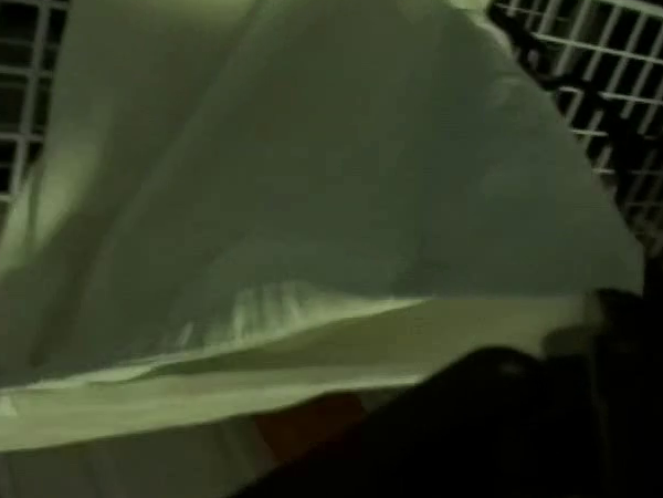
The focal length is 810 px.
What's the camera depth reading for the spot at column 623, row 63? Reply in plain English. Looking through the camera, the spot at column 623, row 63 is about 48.3 centimeters away.
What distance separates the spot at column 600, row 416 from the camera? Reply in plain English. The z-distance from the camera to the spot at column 600, row 416 is 9.9 centimeters.
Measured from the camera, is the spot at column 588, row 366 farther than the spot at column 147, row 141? No.
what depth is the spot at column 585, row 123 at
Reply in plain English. The spot at column 585, row 123 is at a depth of 50.7 centimeters.
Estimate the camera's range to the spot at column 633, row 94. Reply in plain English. In camera coordinates, the spot at column 633, row 94 has a depth of 51.2 centimeters.
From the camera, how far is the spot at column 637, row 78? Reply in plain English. The distance between the lens and the spot at column 637, row 78 is 50.7 centimeters.
